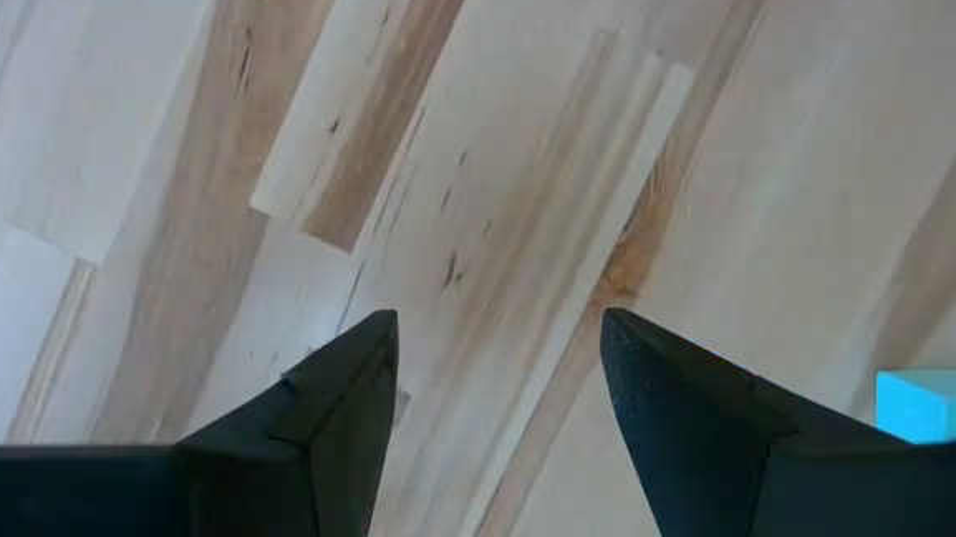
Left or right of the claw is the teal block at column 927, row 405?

right

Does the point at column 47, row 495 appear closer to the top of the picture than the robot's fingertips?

no

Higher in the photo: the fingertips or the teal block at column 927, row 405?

the fingertips

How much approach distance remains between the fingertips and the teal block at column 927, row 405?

47 millimeters

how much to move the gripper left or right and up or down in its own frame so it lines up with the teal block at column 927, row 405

right by 141 millimeters, then down by 52 millimeters

